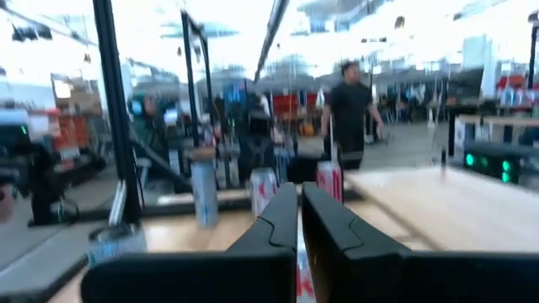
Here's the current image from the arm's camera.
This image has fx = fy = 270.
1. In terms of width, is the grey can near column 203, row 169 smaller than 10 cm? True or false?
True
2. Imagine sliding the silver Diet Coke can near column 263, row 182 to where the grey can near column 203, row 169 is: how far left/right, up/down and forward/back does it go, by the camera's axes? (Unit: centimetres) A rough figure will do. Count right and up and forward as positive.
(-14, 3, 1)
